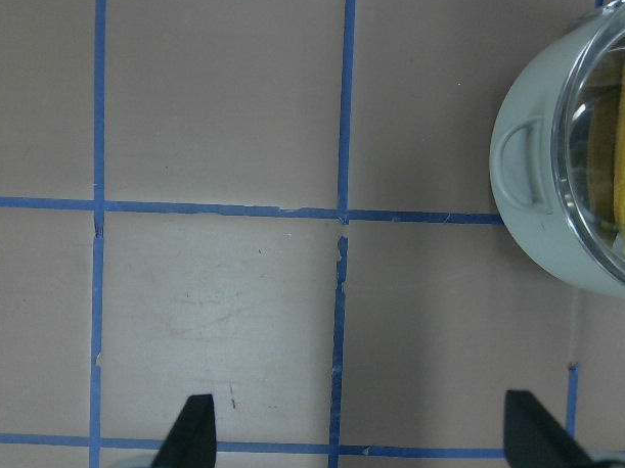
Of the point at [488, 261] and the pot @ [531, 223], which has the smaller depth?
The pot @ [531, 223]
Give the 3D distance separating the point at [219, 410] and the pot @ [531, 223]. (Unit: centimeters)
34.0 cm
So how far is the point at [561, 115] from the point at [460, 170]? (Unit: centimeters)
13.9 cm
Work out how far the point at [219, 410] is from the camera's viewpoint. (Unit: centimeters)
47.5 cm
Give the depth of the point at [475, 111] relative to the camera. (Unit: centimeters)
46.0 cm
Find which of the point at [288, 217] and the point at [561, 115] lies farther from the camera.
The point at [288, 217]
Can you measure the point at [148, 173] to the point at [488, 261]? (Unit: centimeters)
34.4 cm
